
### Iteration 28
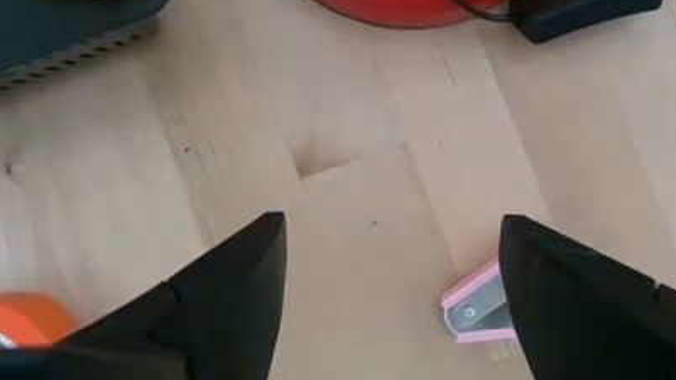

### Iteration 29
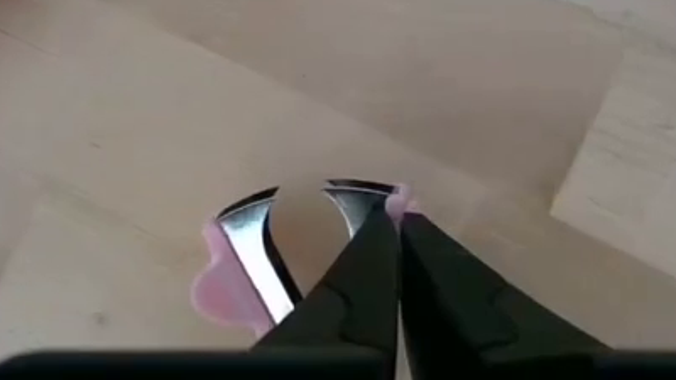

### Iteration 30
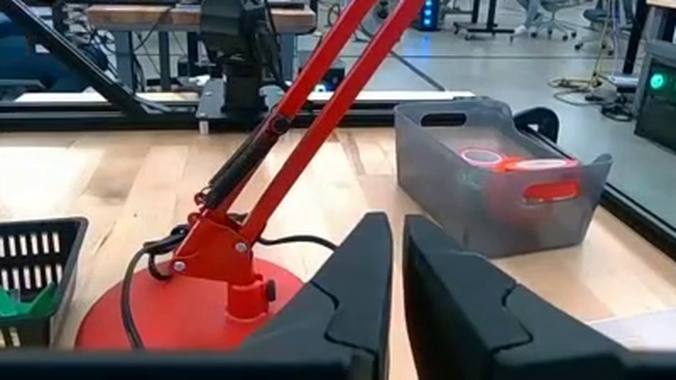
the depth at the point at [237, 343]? 0.320m.
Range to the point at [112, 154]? 0.642m.
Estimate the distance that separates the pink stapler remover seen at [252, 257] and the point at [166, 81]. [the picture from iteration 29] 0.048m.
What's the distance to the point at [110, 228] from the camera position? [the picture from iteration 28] 0.227m.
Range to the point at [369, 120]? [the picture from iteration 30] 0.775m.
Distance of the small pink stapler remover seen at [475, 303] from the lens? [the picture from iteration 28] 0.229m.
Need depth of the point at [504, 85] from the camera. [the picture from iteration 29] 0.127m.
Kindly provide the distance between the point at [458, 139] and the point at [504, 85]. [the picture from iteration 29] 0.017m.
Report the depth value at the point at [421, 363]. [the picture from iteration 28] 0.230m.
